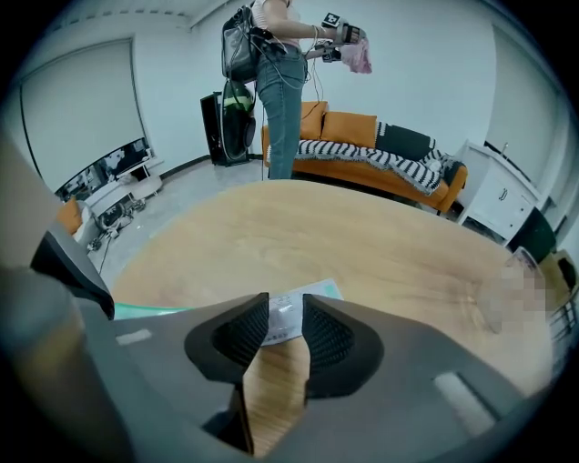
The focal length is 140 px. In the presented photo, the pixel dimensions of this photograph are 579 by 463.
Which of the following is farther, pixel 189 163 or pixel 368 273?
pixel 189 163

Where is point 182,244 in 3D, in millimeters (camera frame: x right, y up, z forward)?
(-155, -19, 170)

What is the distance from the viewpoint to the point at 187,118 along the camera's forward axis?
1.594 m

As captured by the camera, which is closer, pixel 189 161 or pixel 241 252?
pixel 241 252

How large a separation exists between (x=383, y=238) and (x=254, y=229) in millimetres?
184

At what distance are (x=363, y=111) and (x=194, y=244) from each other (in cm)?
177.8

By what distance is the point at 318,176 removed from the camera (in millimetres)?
1280

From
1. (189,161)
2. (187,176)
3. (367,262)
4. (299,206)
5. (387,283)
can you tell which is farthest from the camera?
(189,161)

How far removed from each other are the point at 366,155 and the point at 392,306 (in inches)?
42.38

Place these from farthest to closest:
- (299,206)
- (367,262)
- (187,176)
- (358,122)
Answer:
(187,176) > (358,122) > (299,206) > (367,262)

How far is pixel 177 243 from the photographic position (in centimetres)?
17.2

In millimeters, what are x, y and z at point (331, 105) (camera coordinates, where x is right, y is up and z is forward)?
(465, 1366, 1138)

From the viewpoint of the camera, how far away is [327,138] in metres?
1.169

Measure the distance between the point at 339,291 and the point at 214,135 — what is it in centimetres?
241.7

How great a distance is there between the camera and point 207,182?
57.26 inches

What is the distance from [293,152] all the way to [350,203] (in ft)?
1.924

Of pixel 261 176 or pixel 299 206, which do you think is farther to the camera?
pixel 261 176

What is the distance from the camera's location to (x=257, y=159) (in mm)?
1990

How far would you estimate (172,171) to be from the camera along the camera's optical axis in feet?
5.937

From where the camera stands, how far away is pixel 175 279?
13.0 centimetres

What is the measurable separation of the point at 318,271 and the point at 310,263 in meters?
0.013

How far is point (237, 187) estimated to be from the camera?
290 mm

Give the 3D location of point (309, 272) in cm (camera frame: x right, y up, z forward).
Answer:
(2.1, -4.3, 14.2)
